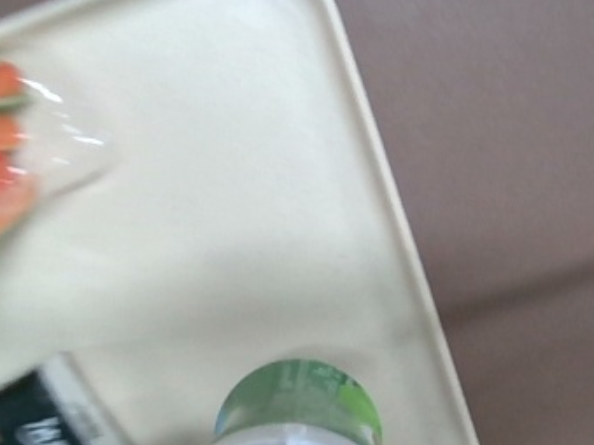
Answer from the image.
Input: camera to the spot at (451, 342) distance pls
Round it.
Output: ~26 centimetres
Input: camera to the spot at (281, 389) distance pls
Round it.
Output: ~17 centimetres
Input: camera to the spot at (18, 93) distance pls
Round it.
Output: ~25 centimetres
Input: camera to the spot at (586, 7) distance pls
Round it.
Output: ~24 centimetres
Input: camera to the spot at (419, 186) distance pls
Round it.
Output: ~25 centimetres
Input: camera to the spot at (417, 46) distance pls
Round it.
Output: ~24 centimetres
